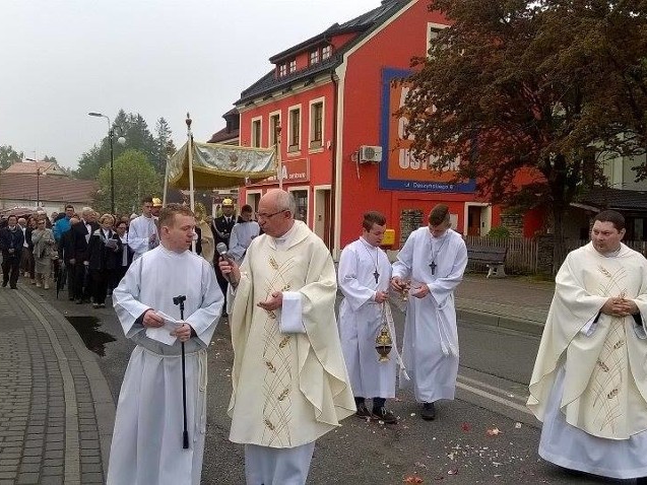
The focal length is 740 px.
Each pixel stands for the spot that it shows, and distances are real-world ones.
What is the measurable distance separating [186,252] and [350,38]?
2824 centimetres

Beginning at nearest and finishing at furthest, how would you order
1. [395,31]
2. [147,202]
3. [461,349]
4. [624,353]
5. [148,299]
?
[148,299] → [624,353] → [461,349] → [147,202] → [395,31]

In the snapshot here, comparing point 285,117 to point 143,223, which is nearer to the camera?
point 143,223

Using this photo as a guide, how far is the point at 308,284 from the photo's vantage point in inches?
176

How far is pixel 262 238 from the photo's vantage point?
465cm

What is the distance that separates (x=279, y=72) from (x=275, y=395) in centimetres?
3408

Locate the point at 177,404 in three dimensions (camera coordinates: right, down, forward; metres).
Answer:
(-0.81, 0.90, 4.16)

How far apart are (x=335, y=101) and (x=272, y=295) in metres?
26.6

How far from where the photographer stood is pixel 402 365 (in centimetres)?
688

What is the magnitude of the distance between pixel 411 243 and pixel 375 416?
5.46 feet

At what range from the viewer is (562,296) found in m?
5.30

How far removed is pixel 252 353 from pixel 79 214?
13.4 metres

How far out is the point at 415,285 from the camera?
6.90 m

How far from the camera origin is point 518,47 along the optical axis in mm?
20598

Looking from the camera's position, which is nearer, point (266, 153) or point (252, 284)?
point (252, 284)

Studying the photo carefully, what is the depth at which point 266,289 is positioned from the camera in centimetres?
447

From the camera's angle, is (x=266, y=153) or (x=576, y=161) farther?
(x=576, y=161)

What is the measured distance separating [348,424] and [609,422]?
2.30m

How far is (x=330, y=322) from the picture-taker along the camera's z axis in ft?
14.8

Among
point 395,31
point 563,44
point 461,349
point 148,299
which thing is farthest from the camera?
point 395,31

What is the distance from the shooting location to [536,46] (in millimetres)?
18319

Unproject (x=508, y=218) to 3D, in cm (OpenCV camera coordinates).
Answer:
(748, -97, 3002)

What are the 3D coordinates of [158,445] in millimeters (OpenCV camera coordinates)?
(-917, 1136, 4169)
